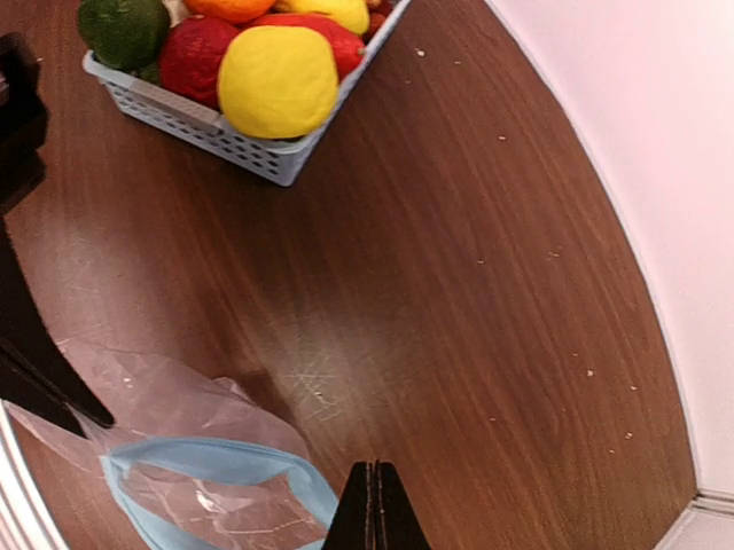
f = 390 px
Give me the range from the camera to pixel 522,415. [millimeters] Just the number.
341
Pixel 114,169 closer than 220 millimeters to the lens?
nope
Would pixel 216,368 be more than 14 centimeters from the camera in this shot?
yep
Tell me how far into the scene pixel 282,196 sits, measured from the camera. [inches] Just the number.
12.9
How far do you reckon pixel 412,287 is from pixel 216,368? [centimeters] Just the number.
17.9
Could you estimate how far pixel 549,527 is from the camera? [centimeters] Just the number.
32.3
